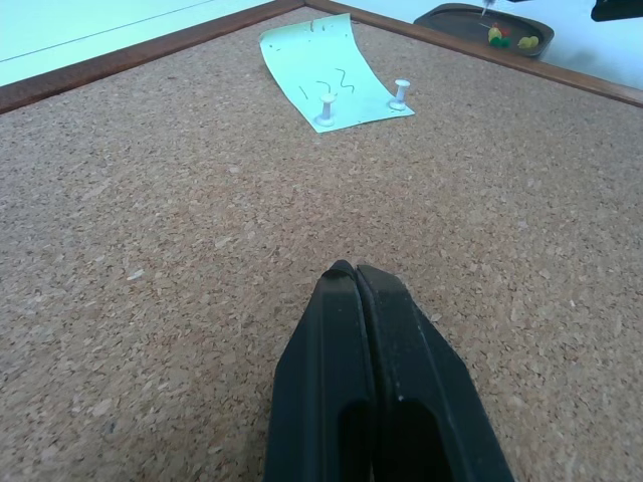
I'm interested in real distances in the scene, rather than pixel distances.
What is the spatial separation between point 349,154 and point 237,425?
107mm

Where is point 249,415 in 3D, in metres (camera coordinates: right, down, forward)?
(-0.016, 0.037, 0.086)

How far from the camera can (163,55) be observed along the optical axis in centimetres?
20.7

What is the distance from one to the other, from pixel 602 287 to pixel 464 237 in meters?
0.042

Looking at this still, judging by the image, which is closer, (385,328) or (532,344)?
(385,328)

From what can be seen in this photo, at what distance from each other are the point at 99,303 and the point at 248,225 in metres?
0.046

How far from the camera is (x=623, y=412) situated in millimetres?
93

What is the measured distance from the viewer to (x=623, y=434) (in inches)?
3.51

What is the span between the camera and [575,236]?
0.134 m

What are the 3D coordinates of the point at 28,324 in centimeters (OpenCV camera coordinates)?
(-7.1, 2.0, 9.6)

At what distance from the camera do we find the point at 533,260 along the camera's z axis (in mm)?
124

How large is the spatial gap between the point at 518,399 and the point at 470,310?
25 millimetres

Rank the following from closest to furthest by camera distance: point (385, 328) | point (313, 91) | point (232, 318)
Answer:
point (385, 328), point (232, 318), point (313, 91)

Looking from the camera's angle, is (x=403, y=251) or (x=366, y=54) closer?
(x=403, y=251)

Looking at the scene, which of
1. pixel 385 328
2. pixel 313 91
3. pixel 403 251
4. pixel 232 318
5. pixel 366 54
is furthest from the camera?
pixel 366 54

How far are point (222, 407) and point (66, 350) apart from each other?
1.57 inches

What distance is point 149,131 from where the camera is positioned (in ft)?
0.515

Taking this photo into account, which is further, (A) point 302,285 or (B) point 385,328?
(A) point 302,285

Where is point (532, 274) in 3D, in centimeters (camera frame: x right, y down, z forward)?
(6.4, 0.9, 12.0)

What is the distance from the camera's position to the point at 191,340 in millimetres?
96

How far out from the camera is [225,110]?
17.2 centimetres

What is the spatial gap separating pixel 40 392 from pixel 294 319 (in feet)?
0.191

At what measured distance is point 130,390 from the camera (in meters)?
0.087
